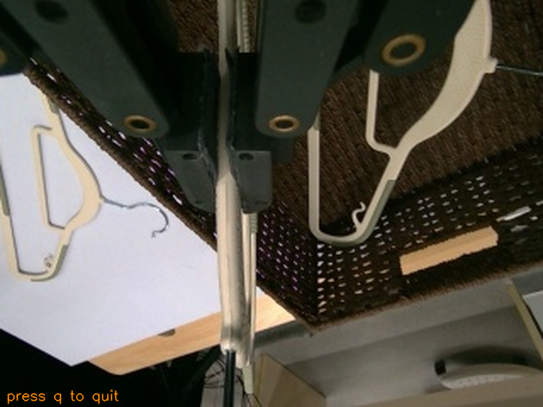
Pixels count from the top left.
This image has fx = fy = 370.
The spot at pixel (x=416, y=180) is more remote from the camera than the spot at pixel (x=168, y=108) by 28.3 centimetres.
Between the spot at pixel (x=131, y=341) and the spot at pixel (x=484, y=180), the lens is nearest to the spot at pixel (x=484, y=180).
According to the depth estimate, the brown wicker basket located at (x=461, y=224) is 31.3 centimetres from the camera.
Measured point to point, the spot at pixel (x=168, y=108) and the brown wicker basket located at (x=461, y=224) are 30.4 centimetres apart.
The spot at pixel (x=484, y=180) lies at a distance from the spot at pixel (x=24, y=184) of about 48.3 centimetres.
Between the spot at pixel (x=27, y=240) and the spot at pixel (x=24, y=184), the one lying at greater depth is the spot at pixel (x=27, y=240).
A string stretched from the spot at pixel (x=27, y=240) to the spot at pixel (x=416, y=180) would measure 48.8 centimetres.
